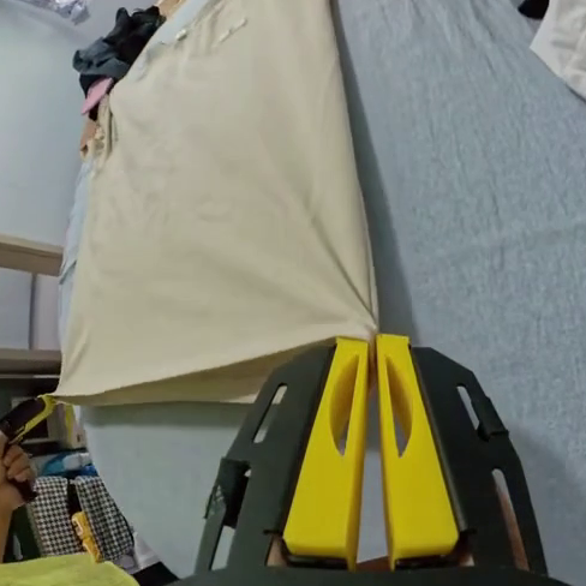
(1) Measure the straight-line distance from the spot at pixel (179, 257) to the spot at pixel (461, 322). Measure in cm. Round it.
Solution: 37 cm.
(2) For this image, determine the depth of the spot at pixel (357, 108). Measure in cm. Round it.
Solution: 32 cm.
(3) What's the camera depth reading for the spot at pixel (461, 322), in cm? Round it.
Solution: 22 cm.
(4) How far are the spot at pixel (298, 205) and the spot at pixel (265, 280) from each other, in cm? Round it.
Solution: 8 cm.
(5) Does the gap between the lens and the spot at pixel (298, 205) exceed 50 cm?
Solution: Nope.
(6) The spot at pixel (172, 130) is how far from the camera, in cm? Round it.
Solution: 57 cm.
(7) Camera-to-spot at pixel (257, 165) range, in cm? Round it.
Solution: 39 cm.
